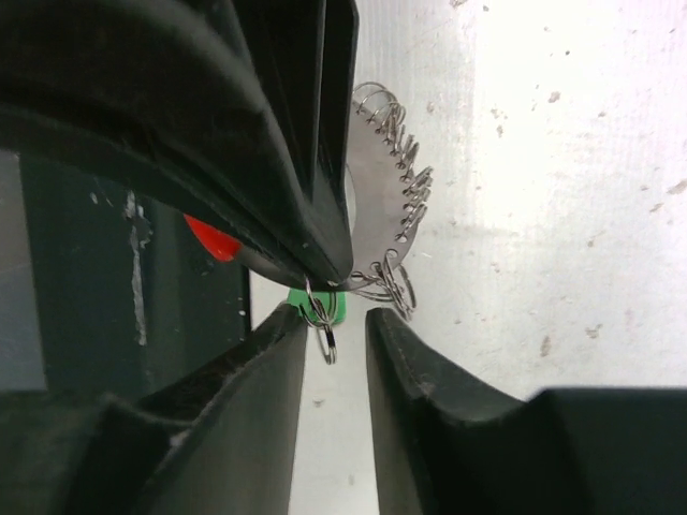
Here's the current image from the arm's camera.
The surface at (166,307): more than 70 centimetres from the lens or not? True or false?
False
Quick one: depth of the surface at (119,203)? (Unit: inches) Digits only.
10.2
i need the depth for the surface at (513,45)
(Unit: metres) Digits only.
0.214
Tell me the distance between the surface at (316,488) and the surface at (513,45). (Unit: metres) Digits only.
0.259
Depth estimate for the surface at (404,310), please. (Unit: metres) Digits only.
0.242
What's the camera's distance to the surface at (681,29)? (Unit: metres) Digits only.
0.202
